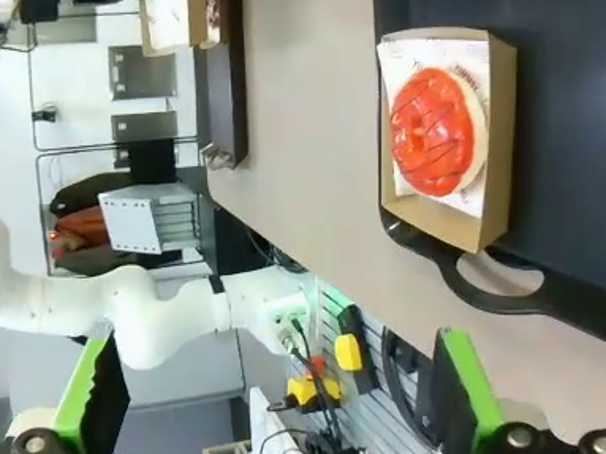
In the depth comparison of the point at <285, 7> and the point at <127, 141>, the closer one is the point at <285, 7>.
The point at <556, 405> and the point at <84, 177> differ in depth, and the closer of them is the point at <556, 405>.
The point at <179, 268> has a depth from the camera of 401 cm.
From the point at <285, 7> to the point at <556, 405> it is 58 cm.
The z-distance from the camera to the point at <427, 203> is 43 cm.
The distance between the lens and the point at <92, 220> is 397 cm.
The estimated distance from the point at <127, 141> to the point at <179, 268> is 106 cm.
